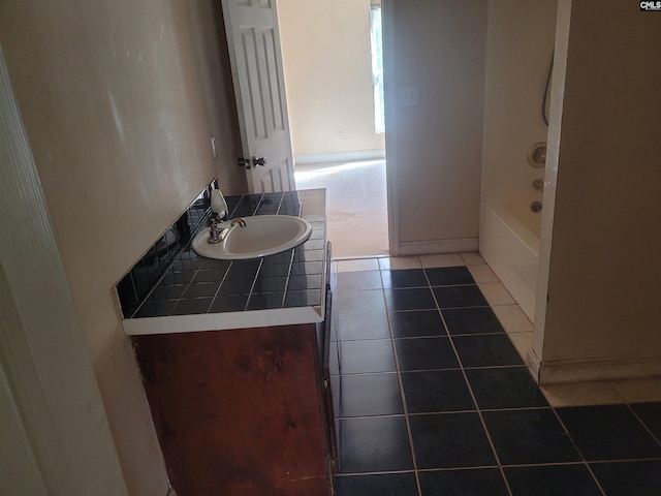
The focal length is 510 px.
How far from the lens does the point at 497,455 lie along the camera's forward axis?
1.83 meters

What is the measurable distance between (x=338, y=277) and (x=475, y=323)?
39.3 inches

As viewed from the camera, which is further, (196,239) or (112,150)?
(196,239)

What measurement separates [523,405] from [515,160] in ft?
5.62

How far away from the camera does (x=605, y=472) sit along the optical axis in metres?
1.73

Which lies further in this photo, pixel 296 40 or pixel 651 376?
pixel 296 40

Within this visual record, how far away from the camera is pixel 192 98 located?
215cm

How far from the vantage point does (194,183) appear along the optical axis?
2.10 m

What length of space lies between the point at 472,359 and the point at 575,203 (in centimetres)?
87

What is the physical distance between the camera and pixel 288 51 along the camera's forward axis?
21.9 ft

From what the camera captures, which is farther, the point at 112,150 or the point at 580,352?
the point at 580,352

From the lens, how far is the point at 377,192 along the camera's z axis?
5.43m

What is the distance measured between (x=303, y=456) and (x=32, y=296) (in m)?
1.15

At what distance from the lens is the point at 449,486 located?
5.63 ft

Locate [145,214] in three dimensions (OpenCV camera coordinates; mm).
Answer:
(-574, -104, 1568)

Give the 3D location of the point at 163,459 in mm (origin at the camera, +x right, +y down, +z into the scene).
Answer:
(-529, 670, 1606)

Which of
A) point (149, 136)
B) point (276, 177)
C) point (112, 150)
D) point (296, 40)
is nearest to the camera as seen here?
point (112, 150)

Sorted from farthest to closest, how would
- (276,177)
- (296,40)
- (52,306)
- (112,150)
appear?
(296,40) > (276,177) > (112,150) > (52,306)

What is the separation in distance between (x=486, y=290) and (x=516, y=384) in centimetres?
91

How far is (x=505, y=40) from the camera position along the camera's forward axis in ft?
9.95

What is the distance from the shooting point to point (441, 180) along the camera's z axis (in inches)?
135

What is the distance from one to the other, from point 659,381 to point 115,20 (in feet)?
8.08

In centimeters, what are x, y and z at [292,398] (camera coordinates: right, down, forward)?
(-11, 44, 148)
